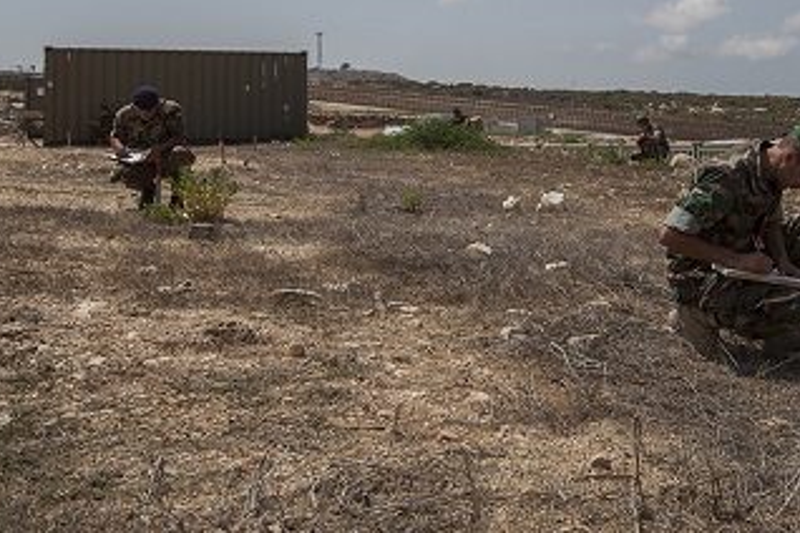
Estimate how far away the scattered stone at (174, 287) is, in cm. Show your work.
Opposite edges: (156, 292), (193, 283)
Actual size ~ 18.8 cm
Size in pixels = sqrt((193 - 156)**2 + (292 - 283)**2) = 38 px
Focal length ~ 1280 px
Depth = focal length * actual size / size in pixels = 1280 * 18.8 / 38 = 633.3 cm
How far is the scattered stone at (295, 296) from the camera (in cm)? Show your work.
Opposite edges: (269, 295), (322, 297)
Actual size ~ 25.1 cm
Size in pixels = sqrt((322 - 269)**2 + (297 - 295)**2) = 53 px
Depth = focal length * actual size / size in pixels = 1280 * 25.1 / 53 = 606.2 cm
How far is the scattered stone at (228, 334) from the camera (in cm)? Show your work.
Opposite edges: (203, 332), (259, 332)
Actual size ~ 23.1 cm
Size in pixels = 259 - 203 = 56 px
Depth = focal length * actual size / size in pixels = 1280 * 23.1 / 56 = 528.0 cm
